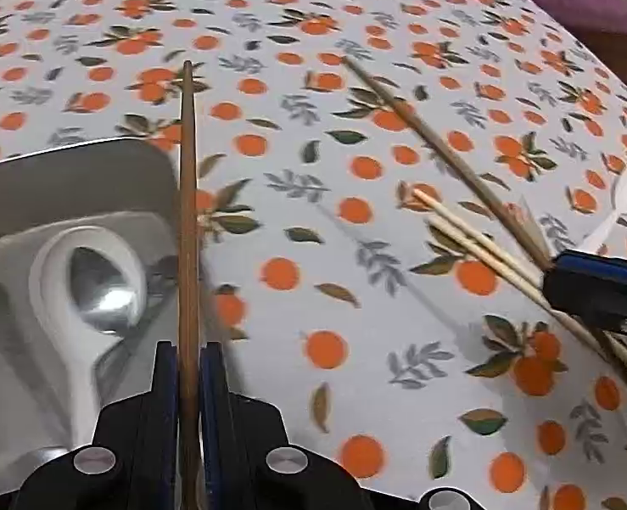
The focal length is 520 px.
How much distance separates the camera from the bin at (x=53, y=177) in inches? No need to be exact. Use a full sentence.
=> In this image, the depth of the bin at (x=53, y=177) is roughly 10 in.
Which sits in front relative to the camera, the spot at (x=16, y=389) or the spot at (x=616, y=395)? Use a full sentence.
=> In the depth comparison of the spot at (x=16, y=389) and the spot at (x=616, y=395), the closer one is the spot at (x=16, y=389).
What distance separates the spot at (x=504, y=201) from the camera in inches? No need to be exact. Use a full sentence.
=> The spot at (x=504, y=201) appears at a camera distance of 14 in.
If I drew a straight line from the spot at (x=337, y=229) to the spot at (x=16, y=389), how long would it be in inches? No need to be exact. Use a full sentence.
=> From the spot at (x=337, y=229) to the spot at (x=16, y=389) it is 8 in.
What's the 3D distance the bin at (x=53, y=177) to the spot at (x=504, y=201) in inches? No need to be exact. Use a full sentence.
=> The estimated distance from the spot at (x=504, y=201) to the bin at (x=53, y=177) is 11 in.
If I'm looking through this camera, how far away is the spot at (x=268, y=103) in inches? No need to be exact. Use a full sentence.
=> The spot at (x=268, y=103) is at a depth of 15 in.
